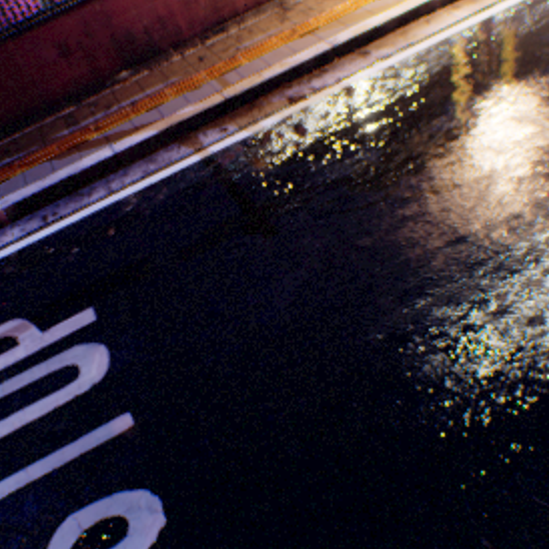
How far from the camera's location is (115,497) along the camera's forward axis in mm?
4021

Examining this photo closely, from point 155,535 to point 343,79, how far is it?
17.4 ft

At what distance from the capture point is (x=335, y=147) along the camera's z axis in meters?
6.30

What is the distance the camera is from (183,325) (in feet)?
16.5

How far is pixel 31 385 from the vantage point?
16.2ft

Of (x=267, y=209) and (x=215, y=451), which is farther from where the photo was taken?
(x=267, y=209)

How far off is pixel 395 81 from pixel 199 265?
10.0 feet

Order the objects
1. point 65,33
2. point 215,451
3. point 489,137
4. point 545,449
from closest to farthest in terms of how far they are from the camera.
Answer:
point 545,449
point 215,451
point 489,137
point 65,33

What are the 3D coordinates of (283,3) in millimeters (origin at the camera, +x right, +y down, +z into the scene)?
(77, -3675, 8757)

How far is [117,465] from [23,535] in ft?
2.40

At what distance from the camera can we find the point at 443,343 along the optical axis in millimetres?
4308

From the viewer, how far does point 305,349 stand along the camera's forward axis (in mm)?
4546

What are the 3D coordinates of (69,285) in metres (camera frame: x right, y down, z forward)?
(-1.93, 0.10, 5.78)

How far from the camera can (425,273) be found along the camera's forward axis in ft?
15.8

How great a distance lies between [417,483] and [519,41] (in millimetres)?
5027

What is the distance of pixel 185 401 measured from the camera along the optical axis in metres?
4.46

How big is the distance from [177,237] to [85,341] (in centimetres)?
133

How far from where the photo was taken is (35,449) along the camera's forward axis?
14.6 feet

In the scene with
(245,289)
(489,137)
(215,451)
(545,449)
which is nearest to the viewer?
(545,449)

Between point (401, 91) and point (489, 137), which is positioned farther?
point (401, 91)

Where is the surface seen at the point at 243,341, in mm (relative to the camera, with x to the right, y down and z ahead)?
(-252, 496, 4743)

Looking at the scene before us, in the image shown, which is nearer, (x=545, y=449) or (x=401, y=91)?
(x=545, y=449)

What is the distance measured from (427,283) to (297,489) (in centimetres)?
179
